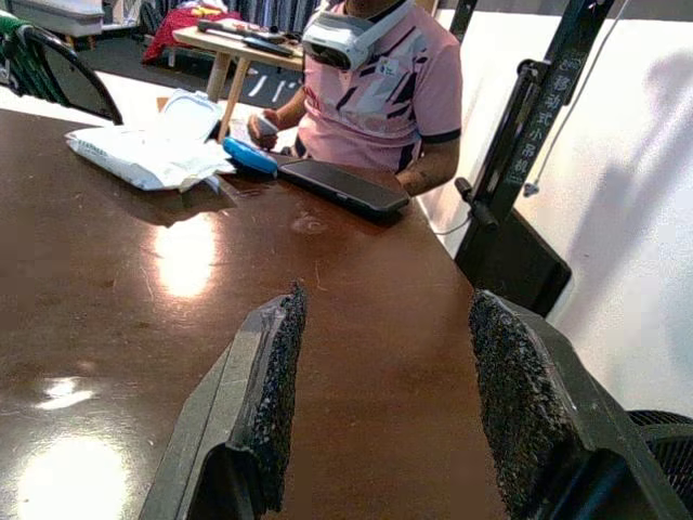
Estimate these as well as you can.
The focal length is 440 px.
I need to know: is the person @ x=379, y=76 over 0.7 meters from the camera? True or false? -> True
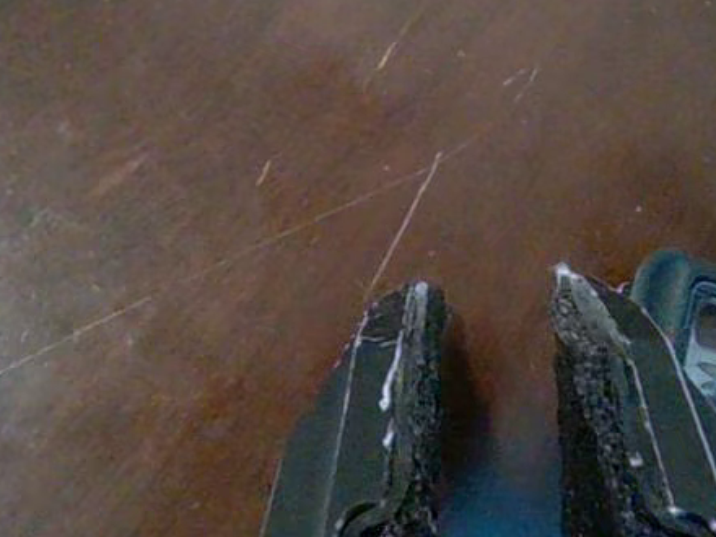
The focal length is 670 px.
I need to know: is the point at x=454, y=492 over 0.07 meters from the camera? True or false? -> True
